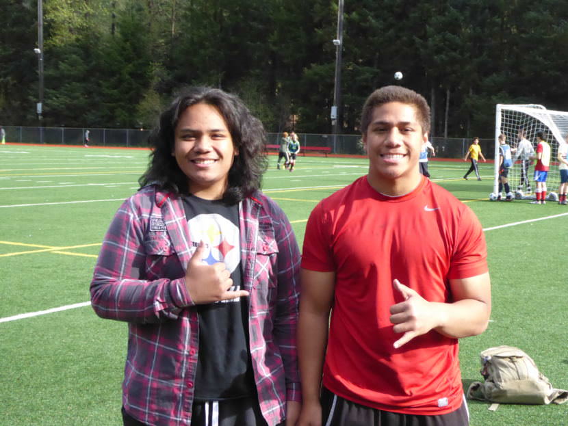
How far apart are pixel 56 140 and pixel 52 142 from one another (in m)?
0.43

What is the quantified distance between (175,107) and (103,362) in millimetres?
3277

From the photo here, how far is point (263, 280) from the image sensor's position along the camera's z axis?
2.58m

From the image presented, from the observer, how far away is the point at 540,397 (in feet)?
15.4

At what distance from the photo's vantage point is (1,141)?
60.1 meters

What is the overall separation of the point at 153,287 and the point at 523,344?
4.29m

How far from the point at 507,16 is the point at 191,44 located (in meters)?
28.6

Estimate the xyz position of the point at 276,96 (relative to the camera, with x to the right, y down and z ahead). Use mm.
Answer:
(-742, -11034, 69562)

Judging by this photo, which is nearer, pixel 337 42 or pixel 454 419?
pixel 454 419

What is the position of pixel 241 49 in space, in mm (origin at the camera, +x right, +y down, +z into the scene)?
(-4044, -15464, 69750)

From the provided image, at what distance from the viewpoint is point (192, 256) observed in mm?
2371

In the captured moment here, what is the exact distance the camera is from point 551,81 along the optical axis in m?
51.6

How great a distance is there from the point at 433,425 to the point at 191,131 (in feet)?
4.28

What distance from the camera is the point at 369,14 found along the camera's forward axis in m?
59.1

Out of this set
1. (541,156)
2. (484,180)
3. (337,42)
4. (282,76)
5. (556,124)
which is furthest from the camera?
(282,76)

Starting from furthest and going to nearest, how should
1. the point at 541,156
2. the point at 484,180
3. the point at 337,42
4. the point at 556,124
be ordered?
the point at 337,42 > the point at 484,180 > the point at 556,124 > the point at 541,156

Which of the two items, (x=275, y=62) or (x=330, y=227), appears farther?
(x=275, y=62)

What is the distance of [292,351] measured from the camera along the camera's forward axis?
8.71 ft

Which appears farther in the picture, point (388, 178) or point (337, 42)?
point (337, 42)

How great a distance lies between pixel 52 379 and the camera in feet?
16.4

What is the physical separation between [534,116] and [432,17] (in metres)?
40.5

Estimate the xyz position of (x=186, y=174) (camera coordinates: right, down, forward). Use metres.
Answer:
(-0.35, -0.14, 2.63)

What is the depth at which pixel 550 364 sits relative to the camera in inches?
215
